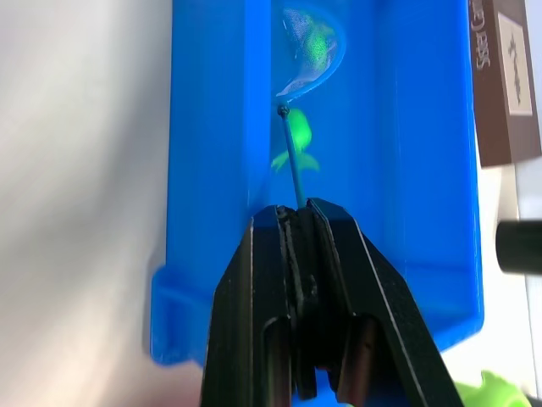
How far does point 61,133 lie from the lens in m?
0.129

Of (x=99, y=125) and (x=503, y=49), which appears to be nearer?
(x=99, y=125)

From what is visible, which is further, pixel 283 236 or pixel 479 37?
pixel 479 37

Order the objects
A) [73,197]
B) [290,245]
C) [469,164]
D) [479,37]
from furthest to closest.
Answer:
1. [479,37]
2. [469,164]
3. [73,197]
4. [290,245]

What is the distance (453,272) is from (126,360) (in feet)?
0.623

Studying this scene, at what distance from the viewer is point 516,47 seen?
1.275 feet

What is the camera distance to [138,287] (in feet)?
0.472

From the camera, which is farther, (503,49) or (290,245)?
(503,49)

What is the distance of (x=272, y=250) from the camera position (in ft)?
0.214

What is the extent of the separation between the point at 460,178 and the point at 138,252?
0.190 m

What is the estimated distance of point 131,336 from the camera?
140 millimetres

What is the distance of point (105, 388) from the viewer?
133 millimetres

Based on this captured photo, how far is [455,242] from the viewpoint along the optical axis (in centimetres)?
20.8

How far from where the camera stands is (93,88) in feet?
0.451

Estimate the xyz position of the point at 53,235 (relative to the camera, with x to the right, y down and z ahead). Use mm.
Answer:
(-83, 13, 125)

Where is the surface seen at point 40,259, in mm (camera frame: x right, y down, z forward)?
(-86, 22, 122)

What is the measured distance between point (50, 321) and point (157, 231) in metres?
0.053

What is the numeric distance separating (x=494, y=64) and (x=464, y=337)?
317 mm

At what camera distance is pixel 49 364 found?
0.122 meters

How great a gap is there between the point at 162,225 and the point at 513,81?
42.4 cm

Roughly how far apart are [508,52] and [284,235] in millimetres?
436

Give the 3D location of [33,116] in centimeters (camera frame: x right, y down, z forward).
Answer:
(-9.0, -3.2, 12.4)

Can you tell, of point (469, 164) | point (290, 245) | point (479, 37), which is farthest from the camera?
point (479, 37)
